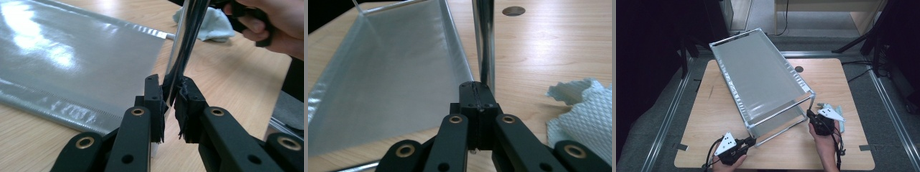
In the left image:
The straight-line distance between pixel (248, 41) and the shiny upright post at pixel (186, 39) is 0.450 meters.
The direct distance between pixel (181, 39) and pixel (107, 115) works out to 0.127 meters.
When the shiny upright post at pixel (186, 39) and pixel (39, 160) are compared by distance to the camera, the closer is the shiny upright post at pixel (186, 39).
